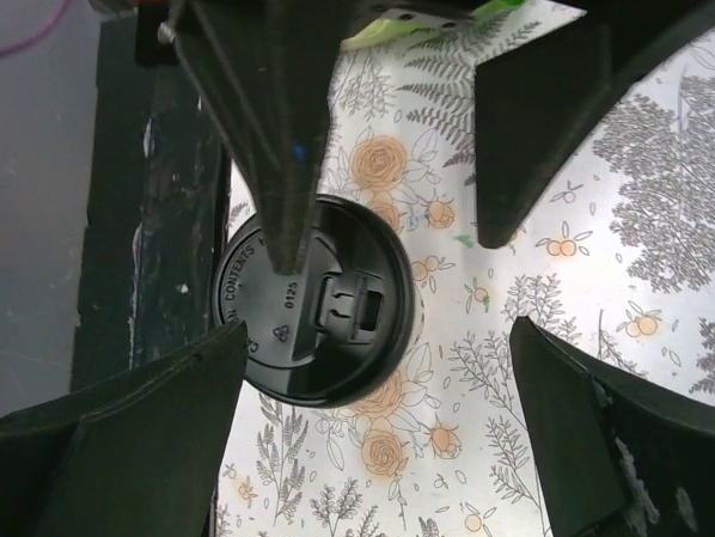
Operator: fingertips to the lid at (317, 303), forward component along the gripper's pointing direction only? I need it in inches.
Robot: 1.2 inches
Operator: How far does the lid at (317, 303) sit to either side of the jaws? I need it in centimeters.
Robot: left: 2.5 centimeters
